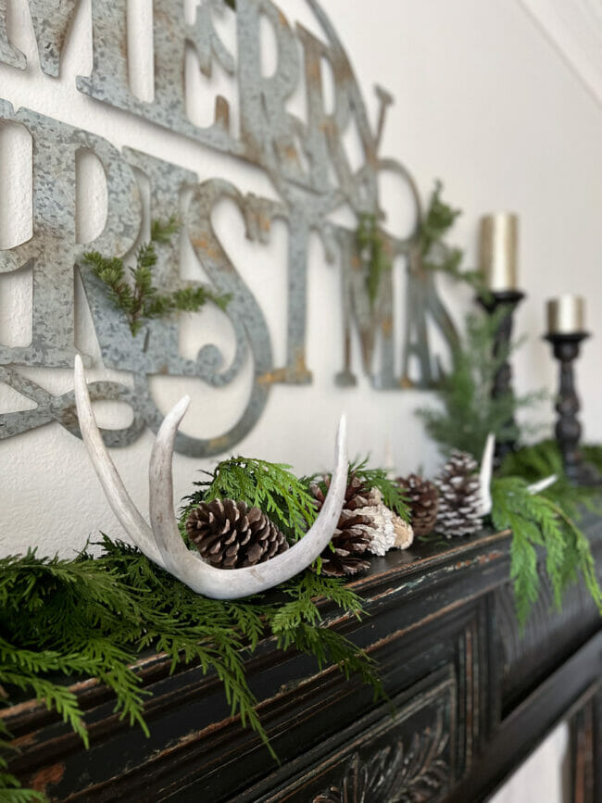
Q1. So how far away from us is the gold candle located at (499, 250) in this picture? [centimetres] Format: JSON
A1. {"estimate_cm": 128.9}

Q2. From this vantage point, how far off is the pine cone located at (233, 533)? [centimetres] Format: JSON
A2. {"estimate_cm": 66.6}

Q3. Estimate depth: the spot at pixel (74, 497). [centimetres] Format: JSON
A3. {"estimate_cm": 77.0}

